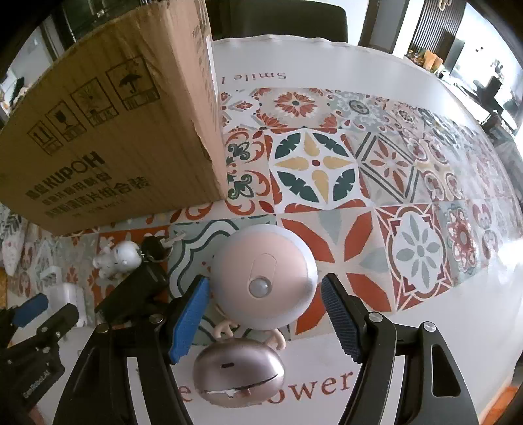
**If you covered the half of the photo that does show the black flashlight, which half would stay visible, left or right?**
Right

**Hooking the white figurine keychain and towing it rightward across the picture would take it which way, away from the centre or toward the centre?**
Toward the centre

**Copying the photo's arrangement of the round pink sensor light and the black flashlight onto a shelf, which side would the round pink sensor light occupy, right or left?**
Right

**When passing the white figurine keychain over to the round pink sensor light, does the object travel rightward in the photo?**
Yes

